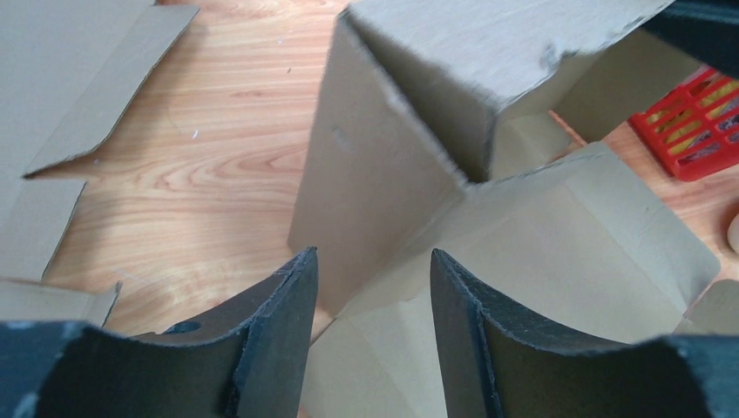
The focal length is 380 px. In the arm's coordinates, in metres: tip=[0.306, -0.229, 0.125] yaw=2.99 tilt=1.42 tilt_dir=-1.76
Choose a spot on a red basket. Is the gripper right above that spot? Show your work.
Red basket: at (686, 130)
Going straight down, the gripper lands at: (372, 256)
Error right in the picture ≈ 0.359 m
Error up in the picture ≈ 0.214 m
Picture right, in the arm's axes = (cos(yaw), sin(yaw)) = (cos(2.99), sin(2.99)) = (-0.989, 0.151)
Picture up, in the arm's axes = (-sin(yaw), cos(yaw)) = (-0.151, -0.989)
Move = error right × picture right + error up × picture up = 0.359 × (-0.989, 0.151) + 0.214 × (-0.151, -0.989) = (-0.387, -0.157) m
New position = tip + move = (0.306, -0.229) + (-0.387, -0.157) = (-0.081, -0.386) m
Length of the move = √((-0.387)² + (-0.157)²) = 0.418 m
Lined up (within 0.02 m)? 0.418 ≥ 0.02, so no
